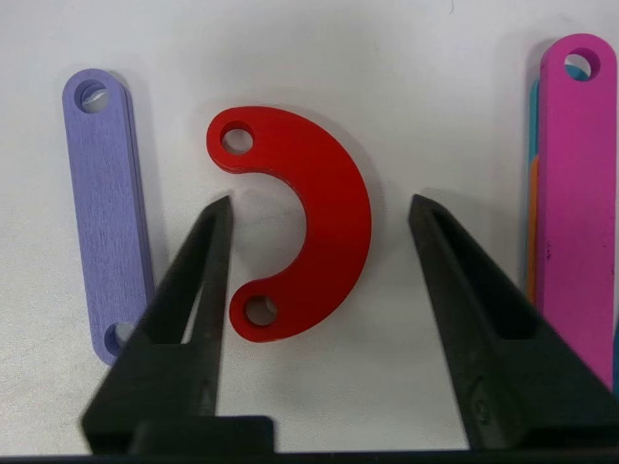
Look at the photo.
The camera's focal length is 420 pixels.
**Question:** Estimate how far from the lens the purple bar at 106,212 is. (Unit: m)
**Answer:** Estimated at 0.12 m.

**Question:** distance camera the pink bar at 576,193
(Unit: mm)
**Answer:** Maybe 121 mm.

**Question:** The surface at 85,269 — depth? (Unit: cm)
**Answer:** The depth is 12 cm.

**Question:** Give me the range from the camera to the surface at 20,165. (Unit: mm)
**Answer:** The depth is 127 mm.

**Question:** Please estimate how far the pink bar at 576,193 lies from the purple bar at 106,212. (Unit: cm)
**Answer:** About 14 cm.

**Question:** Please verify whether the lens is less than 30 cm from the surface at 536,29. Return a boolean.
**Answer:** True

